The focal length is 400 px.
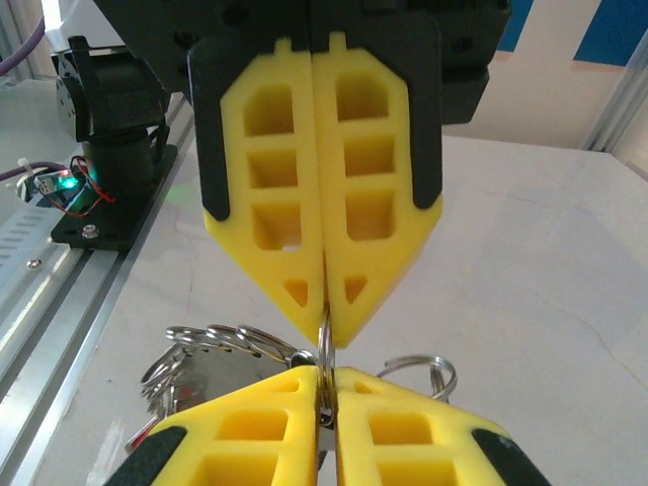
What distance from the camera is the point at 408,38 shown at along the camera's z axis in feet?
0.262

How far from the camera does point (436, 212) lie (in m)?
0.082

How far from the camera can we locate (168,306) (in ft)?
1.036

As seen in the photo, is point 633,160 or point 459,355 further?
point 633,160

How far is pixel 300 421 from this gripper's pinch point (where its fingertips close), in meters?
0.028

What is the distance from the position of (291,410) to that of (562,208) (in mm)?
566

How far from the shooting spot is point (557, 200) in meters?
0.540

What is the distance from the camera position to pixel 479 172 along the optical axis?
1.896 ft

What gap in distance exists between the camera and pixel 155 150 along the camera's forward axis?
0.448 m

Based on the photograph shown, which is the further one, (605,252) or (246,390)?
(605,252)

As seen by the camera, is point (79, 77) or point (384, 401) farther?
point (79, 77)

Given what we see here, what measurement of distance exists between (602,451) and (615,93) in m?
0.683

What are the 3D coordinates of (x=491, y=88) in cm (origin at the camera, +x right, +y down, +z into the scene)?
(29.6, -27.0, 69.1)

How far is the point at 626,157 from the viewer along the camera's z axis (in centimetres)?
71.1

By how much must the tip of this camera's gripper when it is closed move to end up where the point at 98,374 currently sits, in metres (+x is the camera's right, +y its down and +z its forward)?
(-0.151, 0.054, 0.171)

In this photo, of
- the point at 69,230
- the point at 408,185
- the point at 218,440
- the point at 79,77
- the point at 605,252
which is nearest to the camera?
the point at 218,440

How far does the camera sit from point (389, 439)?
73 mm

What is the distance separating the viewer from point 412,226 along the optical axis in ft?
0.270

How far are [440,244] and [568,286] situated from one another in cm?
13.2

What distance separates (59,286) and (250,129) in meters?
0.312

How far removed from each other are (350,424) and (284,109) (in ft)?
0.211

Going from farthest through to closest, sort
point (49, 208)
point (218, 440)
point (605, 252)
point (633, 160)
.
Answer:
point (633, 160) → point (605, 252) → point (49, 208) → point (218, 440)

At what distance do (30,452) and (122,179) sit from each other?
0.249 metres

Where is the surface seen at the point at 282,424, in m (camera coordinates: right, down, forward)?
(-0.007, 0.032, 0.070)

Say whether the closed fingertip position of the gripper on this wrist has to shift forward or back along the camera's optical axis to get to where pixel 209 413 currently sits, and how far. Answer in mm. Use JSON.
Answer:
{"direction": "back", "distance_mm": 25}

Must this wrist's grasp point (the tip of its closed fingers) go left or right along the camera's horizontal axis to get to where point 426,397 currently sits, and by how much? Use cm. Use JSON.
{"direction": "right", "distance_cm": 1.8}

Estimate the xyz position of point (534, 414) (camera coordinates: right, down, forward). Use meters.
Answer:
(0.151, 0.122, 0.281)
